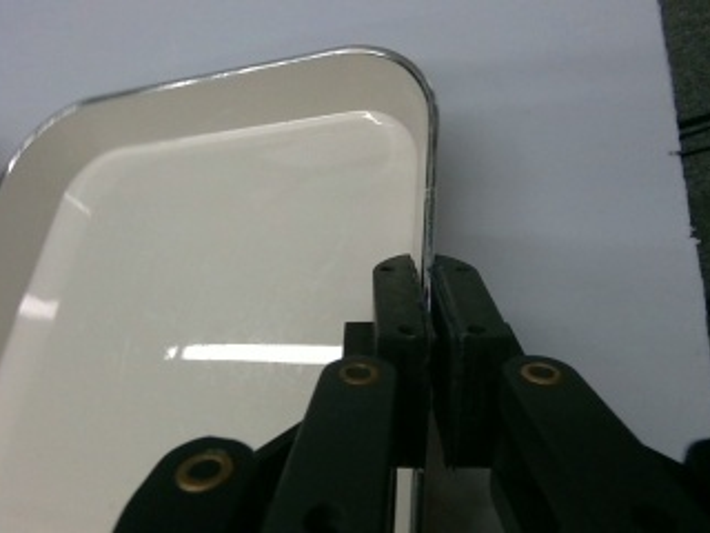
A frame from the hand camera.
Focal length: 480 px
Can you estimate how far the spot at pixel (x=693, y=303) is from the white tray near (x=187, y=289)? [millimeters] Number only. 138
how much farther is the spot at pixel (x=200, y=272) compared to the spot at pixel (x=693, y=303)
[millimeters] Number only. 48
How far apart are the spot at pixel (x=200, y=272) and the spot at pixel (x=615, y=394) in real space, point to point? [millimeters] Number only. 121
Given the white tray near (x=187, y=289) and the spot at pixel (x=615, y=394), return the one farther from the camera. white tray near (x=187, y=289)
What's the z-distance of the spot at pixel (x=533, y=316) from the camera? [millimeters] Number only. 116
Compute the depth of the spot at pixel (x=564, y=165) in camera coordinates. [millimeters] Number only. 129
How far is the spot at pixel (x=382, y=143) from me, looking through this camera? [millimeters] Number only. 145
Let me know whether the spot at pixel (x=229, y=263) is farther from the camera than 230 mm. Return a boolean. false
